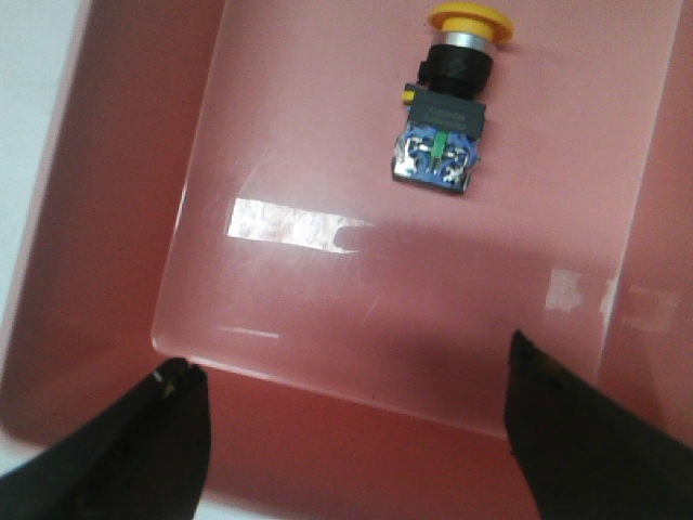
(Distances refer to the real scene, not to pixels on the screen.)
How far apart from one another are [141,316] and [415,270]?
0.445 ft

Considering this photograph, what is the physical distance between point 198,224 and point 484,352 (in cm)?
15.7

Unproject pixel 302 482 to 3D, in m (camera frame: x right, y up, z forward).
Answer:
(-0.015, -0.087, 0.198)

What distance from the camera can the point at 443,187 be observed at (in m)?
0.24

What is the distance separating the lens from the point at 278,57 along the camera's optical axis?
269 mm

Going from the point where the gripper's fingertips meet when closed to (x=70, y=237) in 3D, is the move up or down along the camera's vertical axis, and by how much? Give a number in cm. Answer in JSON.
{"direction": "up", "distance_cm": 3.5}

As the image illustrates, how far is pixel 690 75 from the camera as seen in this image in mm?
234

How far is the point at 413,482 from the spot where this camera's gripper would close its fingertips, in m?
0.12

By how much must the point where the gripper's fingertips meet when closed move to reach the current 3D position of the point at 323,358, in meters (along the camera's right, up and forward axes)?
(-0.013, -0.024, 0.152)

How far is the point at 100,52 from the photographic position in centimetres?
18.8

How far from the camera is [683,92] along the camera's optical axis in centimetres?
23.6

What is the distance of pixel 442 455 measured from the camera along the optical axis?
23.5cm

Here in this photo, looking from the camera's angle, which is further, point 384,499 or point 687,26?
point 687,26

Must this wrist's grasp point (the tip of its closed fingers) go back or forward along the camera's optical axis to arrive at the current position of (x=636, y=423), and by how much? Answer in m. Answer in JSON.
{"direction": "back", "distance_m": 0.034}

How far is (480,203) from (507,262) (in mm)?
33

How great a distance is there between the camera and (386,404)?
0.27 m

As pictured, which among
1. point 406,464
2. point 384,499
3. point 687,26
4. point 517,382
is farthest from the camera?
point 687,26

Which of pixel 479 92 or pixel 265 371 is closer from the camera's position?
pixel 479 92

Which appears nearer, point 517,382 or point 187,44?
point 517,382

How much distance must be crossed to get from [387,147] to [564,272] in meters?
0.11

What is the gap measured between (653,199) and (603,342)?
0.07 m

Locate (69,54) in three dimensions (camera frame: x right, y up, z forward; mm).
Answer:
(-90, 63, 176)

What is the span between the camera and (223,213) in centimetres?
26.9

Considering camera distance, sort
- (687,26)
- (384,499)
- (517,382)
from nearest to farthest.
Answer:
1. (517,382)
2. (384,499)
3. (687,26)

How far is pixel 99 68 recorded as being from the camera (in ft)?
0.62

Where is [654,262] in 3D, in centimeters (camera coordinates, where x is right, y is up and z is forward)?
(13.4, -0.7, 23.2)

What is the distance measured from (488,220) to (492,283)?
0.104ft
